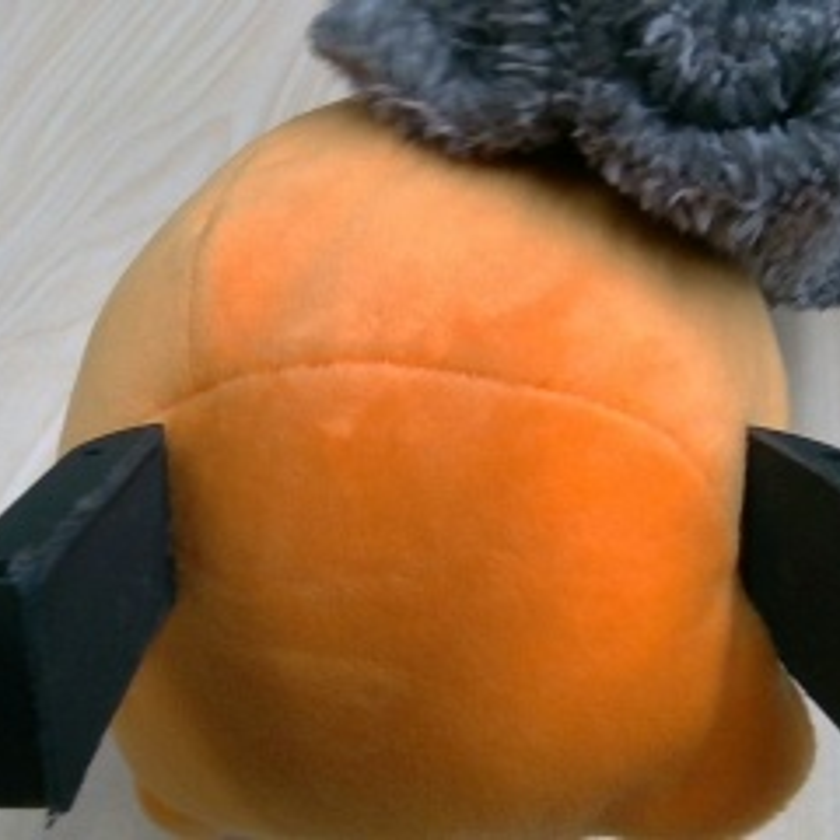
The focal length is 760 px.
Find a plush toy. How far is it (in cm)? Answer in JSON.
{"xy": [435, 334], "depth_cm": 7.9}
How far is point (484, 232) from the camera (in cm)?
8.2
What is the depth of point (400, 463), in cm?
7.9
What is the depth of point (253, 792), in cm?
8.8
